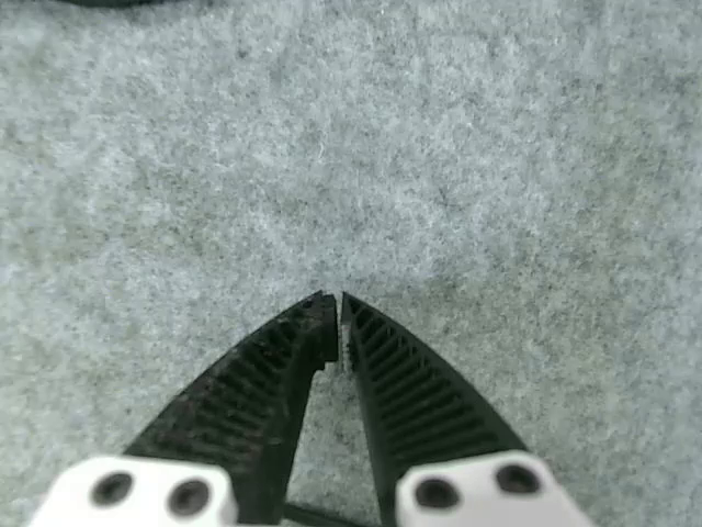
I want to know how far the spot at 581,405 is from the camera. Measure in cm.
14.2cm
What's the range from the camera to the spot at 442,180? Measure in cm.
13.7cm
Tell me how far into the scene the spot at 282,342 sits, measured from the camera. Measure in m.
0.110m
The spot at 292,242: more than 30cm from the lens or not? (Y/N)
N
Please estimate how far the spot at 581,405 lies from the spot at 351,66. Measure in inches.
4.5in
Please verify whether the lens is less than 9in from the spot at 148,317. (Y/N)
Y
